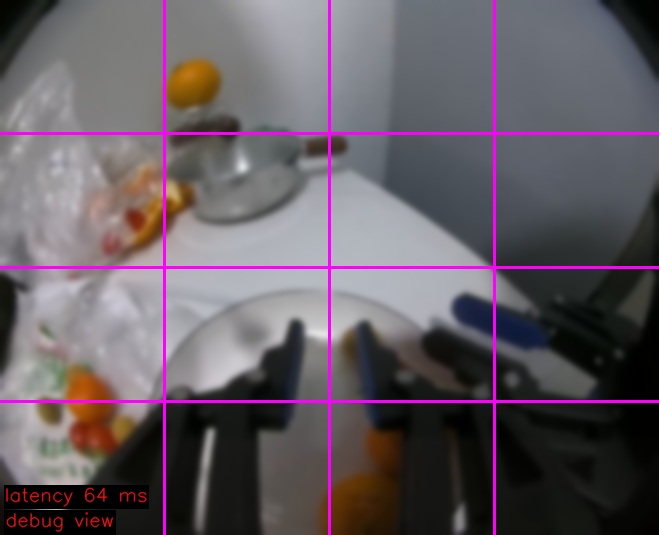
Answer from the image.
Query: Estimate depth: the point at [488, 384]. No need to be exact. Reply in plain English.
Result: Along the camera's viewing axis, the point at [488, 384] is 8 centimeters out.
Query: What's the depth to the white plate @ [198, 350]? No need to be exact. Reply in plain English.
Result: The camera depth at the white plate @ [198, 350] is 13 centimeters.
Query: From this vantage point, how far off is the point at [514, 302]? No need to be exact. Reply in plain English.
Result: The distance from the camera to the point at [514, 302] is 18 centimeters.
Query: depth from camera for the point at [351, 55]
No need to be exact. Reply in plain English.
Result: Seen from the camera, the point at [351, 55] lies at a depth of 46 centimeters.
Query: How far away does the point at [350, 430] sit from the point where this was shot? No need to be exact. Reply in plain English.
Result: The camera's distance to the point at [350, 430] comes out to 12 centimeters.
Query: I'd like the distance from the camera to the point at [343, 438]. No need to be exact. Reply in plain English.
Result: The point at [343, 438] has a depth from the camera of 11 centimeters.
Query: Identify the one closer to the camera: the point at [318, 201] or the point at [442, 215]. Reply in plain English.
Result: Comparing the point at [318, 201] and the point at [442, 215], the smaller distance from the camera belongs to the point at [318, 201].
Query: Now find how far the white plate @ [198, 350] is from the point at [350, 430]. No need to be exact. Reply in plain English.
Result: The straight-line distance between the point at [350, 430] and the white plate @ [198, 350] is 10 centimeters.
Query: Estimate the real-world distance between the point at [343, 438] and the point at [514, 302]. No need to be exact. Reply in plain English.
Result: The Euclidean distance from the point at [343, 438] to the point at [514, 302] measures 19 centimeters.
